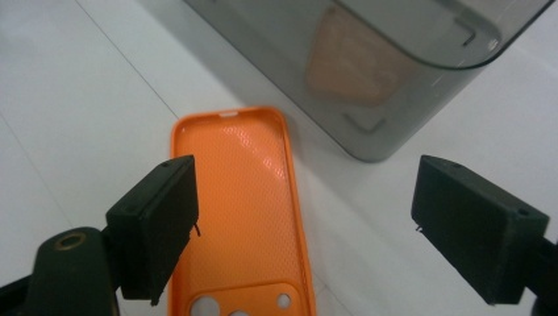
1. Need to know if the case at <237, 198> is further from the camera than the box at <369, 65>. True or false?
true
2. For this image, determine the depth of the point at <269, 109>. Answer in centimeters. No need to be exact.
19 centimeters
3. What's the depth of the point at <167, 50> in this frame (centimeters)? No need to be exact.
22 centimeters
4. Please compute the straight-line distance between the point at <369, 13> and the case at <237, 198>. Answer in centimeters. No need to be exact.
18 centimeters
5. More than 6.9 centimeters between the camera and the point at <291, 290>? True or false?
true
